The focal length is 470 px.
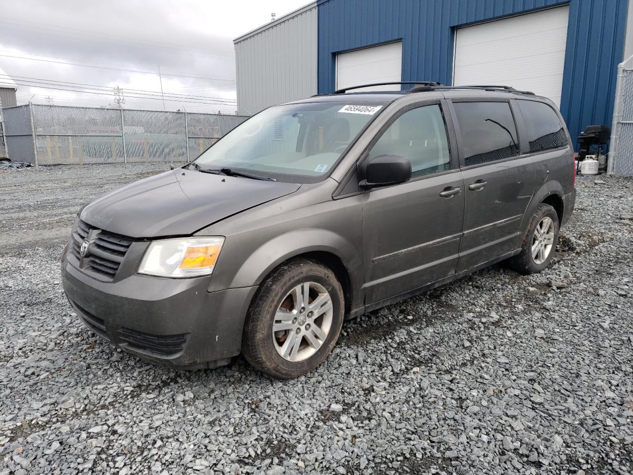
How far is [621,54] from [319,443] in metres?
13.2

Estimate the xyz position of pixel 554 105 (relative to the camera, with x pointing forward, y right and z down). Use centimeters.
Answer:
(504, 255, -142)

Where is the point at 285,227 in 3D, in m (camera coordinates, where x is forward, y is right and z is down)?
(2.71, -0.18, -0.06)

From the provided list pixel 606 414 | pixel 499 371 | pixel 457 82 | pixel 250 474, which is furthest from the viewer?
pixel 457 82

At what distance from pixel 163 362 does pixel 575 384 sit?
7.94ft

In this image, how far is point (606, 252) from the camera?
563 centimetres

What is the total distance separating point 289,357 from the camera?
9.25 ft

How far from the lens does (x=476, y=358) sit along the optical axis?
10.4 feet

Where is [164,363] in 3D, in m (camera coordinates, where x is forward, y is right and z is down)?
(2.54, -0.82, 0.68)

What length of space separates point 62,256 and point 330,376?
198 cm

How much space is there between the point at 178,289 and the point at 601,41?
1321 cm

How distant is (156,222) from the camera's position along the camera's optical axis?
259 centimetres

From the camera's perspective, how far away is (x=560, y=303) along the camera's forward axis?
411cm

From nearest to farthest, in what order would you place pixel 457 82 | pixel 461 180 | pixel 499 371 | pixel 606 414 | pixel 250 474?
1. pixel 250 474
2. pixel 606 414
3. pixel 499 371
4. pixel 461 180
5. pixel 457 82

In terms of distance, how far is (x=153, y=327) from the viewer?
8.00 feet

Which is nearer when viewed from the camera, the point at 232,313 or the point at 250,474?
the point at 250,474

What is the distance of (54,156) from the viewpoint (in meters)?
19.4

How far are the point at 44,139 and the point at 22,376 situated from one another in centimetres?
1930

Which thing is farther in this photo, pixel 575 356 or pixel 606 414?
pixel 575 356

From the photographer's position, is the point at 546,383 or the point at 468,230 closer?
the point at 546,383

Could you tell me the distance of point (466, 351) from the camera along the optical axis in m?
3.28

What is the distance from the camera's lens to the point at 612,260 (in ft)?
17.4

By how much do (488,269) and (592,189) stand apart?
667 centimetres
